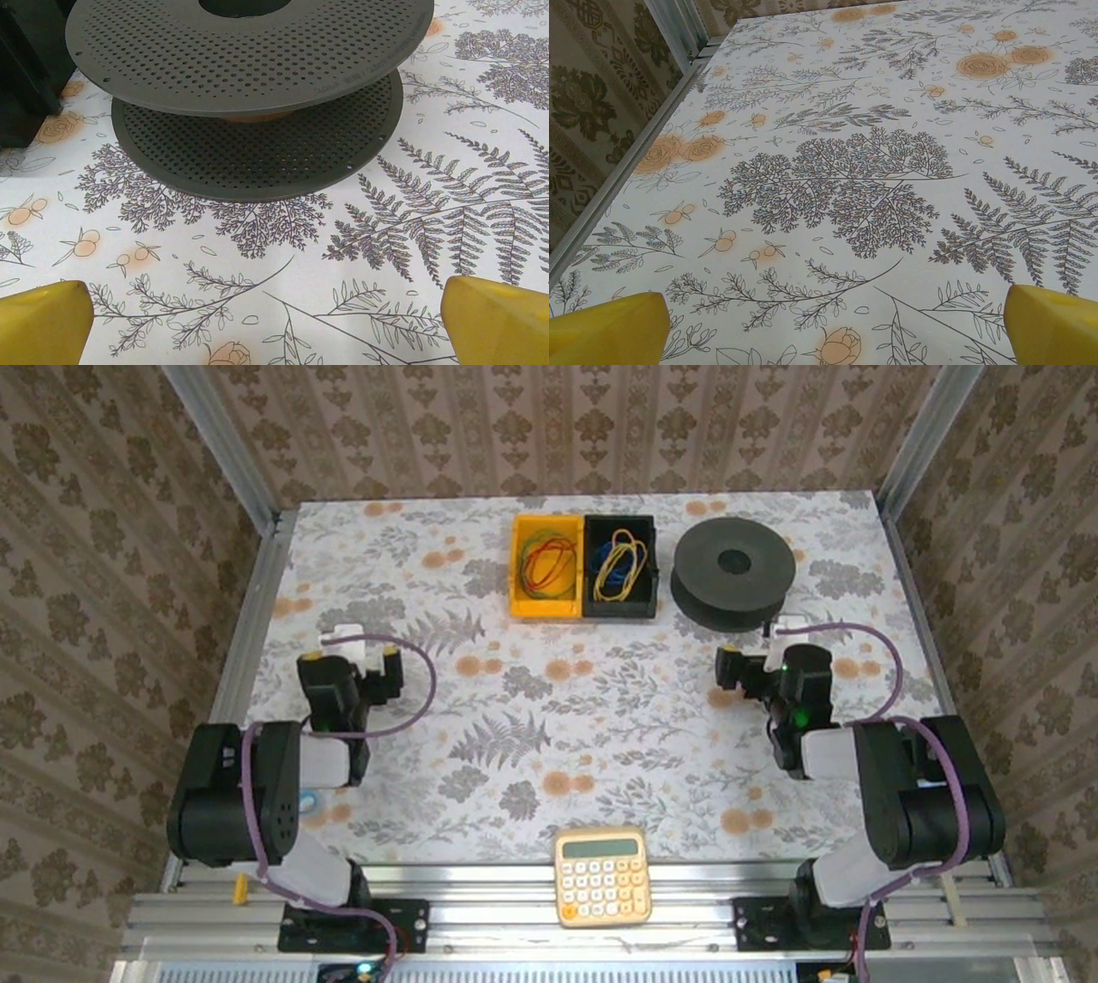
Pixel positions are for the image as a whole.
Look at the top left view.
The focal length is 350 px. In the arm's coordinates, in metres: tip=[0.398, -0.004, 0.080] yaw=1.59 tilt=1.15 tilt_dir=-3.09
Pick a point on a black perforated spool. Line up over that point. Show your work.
Black perforated spool: at (250, 27)
Spot straight below the gripper: (275, 355)
Offset right in the picture ~ -0.005 m
Offset up in the picture ~ 0.129 m
Picture right, in the arm's axes = (cos(yaw), sin(yaw)) = (cos(1.59), sin(1.59)) = (-0.019, 1.000)
Picture up, in the arm's axes = (-sin(yaw), cos(yaw)) = (-1.000, -0.019)
Move = offset right * picture right + offset up * picture up = -0.005 * (-0.019, 1.000) + 0.129 * (-1.000, -0.019) = (-0.129, -0.007) m
Goal = tip + move = (0.398, -0.004) + (-0.129, -0.007) = (0.269, -0.011) m
Length of the move = sqrt((-0.129)**2 + (-0.007)**2) = 0.129 m
Lined up to begin with (within 0.02 m)? 0.129 >= 0.02, so no
